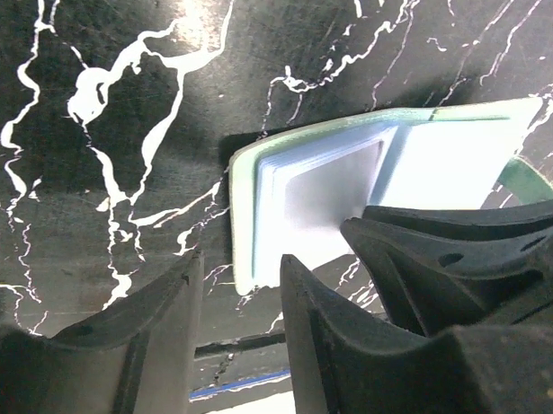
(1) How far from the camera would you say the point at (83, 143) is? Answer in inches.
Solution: 5.2 inches
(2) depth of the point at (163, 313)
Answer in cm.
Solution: 8.3 centimetres
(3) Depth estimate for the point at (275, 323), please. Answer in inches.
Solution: 12.0 inches
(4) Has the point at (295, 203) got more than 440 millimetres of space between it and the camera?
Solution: no
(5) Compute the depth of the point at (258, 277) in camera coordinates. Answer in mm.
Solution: 222 millimetres
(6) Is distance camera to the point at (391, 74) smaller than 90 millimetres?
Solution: no
